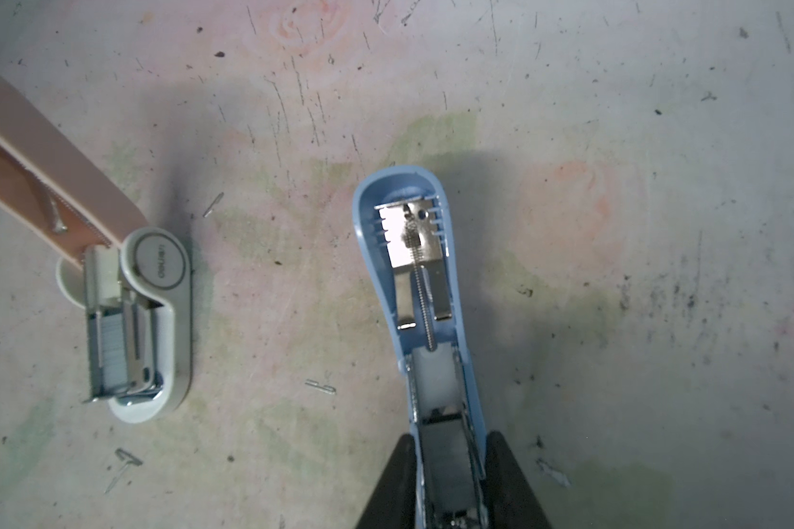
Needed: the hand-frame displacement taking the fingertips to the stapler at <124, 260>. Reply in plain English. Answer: To touch the stapler at <124, 260>, the robot must shift its gripper 113 mm left, 37 mm up and 43 mm forward.
